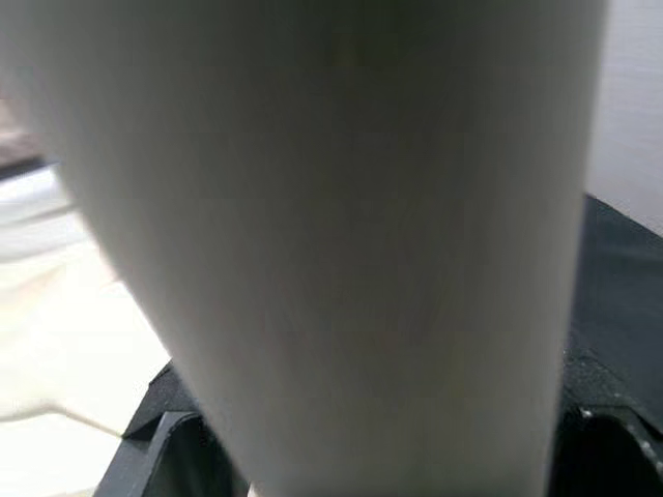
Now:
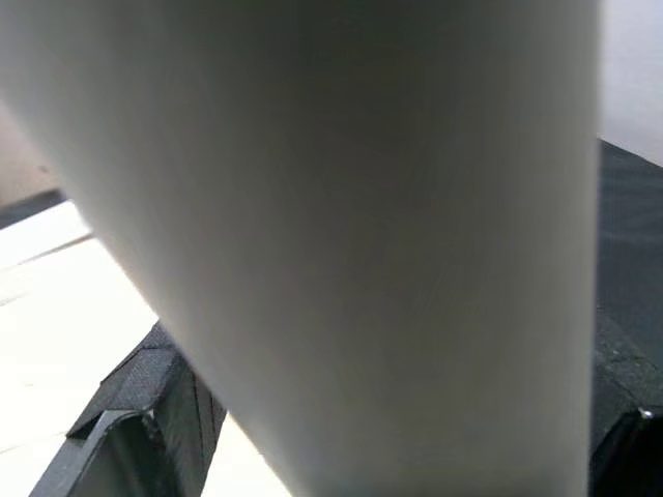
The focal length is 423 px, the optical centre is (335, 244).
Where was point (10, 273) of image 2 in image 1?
out of view
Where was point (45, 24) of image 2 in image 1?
out of view
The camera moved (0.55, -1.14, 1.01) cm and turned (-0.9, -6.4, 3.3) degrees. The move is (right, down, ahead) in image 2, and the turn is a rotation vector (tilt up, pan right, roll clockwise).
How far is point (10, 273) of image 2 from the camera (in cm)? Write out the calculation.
Same point in image 1: out of view, so can't triangulate
Depth ≈ 33.7 cm
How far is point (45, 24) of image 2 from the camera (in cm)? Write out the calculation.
Same point in image 1: out of view, so can't triangulate
Depth ≈ 4.4 cm
